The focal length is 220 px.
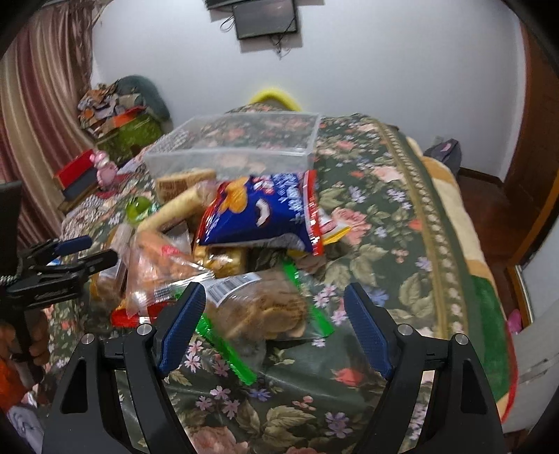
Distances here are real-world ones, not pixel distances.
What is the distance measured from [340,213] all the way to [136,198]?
28.4 cm

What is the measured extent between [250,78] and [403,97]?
104.8 cm

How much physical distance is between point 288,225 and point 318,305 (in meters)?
0.072

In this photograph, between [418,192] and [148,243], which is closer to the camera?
[148,243]

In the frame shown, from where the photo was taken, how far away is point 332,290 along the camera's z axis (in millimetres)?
181

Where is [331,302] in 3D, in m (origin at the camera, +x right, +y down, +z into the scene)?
(0.050, 0.060, 0.173)

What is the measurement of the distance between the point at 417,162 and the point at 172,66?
1.738 metres

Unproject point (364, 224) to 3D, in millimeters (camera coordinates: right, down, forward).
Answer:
(105, -9, 231)

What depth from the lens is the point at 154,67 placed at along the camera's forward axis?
1.143 m

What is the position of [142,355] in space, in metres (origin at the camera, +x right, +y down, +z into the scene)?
(-0.044, 0.042, 0.054)

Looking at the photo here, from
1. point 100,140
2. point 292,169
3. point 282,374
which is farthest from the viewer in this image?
point 100,140

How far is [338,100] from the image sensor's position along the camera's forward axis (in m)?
1.197

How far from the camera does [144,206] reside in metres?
0.272

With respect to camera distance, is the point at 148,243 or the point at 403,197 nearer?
the point at 148,243

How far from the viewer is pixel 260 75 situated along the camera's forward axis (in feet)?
3.849

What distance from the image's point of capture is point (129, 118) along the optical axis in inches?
46.69

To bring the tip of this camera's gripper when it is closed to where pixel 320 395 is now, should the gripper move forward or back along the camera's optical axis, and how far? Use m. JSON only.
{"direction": "back", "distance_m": 0.024}

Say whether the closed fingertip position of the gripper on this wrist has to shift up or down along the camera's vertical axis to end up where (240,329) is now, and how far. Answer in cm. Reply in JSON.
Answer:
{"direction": "down", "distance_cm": 2.3}

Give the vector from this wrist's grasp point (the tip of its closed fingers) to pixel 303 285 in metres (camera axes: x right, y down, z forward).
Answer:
(0.026, 0.011, 0.058)

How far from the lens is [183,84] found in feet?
4.129

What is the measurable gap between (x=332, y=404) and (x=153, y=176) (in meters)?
0.367

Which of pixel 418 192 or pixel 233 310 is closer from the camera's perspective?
pixel 233 310

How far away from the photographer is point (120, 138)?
3.851 feet

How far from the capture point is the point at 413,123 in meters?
1.154

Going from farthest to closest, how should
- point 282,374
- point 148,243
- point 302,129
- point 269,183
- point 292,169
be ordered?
point 302,129 → point 292,169 → point 269,183 → point 148,243 → point 282,374

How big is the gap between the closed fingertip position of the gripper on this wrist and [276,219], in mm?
58

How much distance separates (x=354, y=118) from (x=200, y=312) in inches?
25.64
